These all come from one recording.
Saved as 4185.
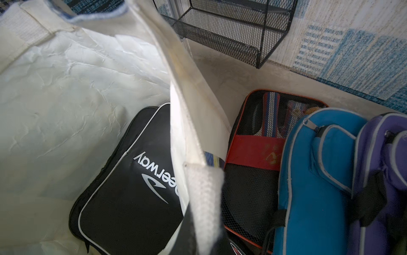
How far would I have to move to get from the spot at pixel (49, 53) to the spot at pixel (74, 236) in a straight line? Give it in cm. about 26.9 centimeters
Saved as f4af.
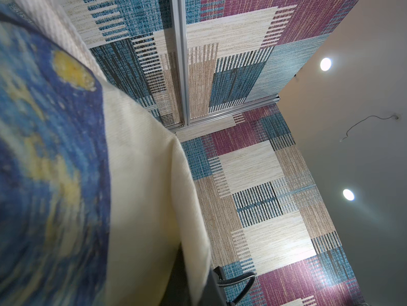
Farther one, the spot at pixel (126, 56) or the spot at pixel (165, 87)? the spot at pixel (165, 87)
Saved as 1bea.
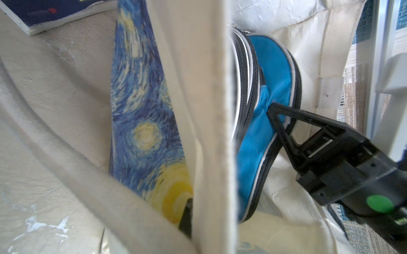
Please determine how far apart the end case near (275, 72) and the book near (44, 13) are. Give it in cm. about 30.7 centimeters
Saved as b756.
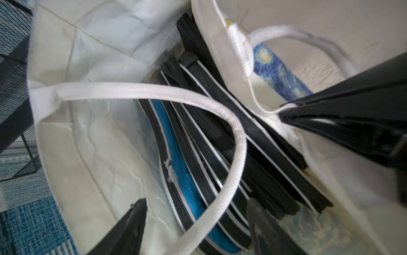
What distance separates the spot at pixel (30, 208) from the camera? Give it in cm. about 39.5 centimeters
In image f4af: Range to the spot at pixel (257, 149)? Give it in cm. about 97.7 centimeters
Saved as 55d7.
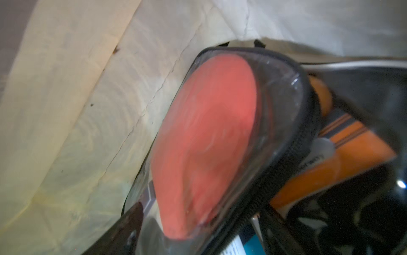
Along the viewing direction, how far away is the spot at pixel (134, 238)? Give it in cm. about 8.3 centimeters
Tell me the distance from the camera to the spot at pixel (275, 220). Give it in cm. about 7.6 centimeters
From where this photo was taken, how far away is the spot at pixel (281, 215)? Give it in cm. about 8.0 centimeters
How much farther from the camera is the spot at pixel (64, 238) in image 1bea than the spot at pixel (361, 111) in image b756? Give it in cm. 7.3 centimeters
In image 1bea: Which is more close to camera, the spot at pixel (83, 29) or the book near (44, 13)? the book near (44, 13)
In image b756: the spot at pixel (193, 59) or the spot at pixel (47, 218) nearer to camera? the spot at pixel (193, 59)
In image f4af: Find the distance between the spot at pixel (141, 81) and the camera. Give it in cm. about 57.4 centimeters
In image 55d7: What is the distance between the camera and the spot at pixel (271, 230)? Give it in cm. about 7.8 centimeters
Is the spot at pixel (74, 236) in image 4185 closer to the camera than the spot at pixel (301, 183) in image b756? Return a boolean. false
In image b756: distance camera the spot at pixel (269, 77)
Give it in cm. about 17.9 centimeters
